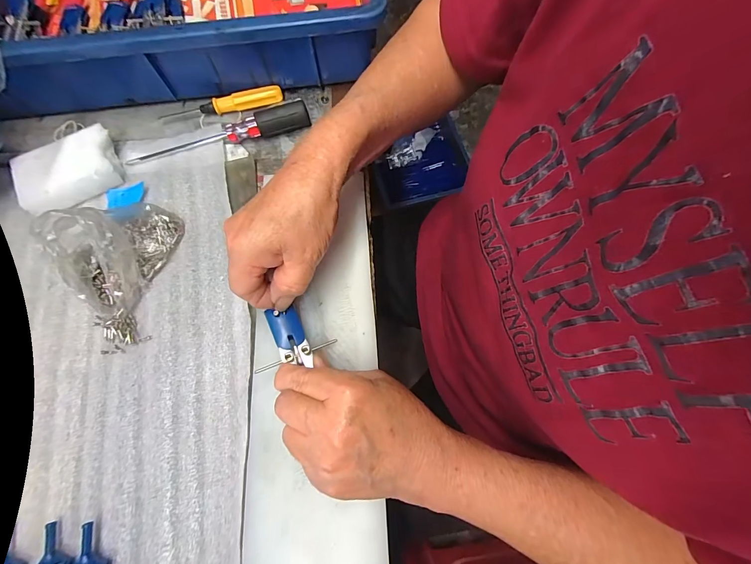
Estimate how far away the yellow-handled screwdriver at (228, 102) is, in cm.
33.5
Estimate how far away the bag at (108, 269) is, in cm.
25.5
